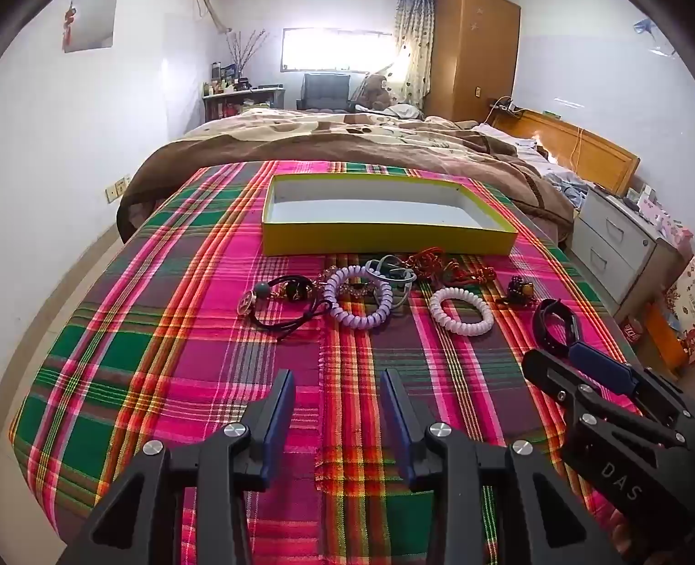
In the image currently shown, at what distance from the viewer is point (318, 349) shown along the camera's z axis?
178mm

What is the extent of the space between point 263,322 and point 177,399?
3.22 inches

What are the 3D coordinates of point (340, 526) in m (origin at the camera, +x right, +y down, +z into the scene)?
(-0.002, 0.112, 0.094)

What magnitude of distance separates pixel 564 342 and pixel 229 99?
3.038 m

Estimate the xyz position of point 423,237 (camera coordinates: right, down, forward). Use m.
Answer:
(0.073, -0.045, 0.264)

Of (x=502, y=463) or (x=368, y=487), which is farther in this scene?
(x=368, y=487)

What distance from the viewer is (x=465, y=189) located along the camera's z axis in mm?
383

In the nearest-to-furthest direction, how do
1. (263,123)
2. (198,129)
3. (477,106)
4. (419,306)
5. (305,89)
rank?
(419,306) < (198,129) < (263,123) < (477,106) < (305,89)

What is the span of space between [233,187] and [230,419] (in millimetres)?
362

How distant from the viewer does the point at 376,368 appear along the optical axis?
0.558 ft

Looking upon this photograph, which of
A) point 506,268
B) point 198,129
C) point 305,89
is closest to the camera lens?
point 506,268

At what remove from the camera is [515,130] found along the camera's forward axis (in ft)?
5.452

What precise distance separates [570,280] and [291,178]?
39.1 cm

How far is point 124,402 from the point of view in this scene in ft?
0.403

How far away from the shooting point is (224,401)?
0.141m

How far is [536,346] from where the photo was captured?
0.631ft

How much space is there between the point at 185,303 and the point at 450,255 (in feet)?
0.845

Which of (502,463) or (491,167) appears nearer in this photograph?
(502,463)

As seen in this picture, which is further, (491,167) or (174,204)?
(491,167)

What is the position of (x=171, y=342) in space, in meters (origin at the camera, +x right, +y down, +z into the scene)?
(-0.124, 0.041, 0.168)

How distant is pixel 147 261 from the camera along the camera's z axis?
0.778 ft

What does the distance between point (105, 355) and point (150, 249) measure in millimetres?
145

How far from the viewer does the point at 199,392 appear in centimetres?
14.2
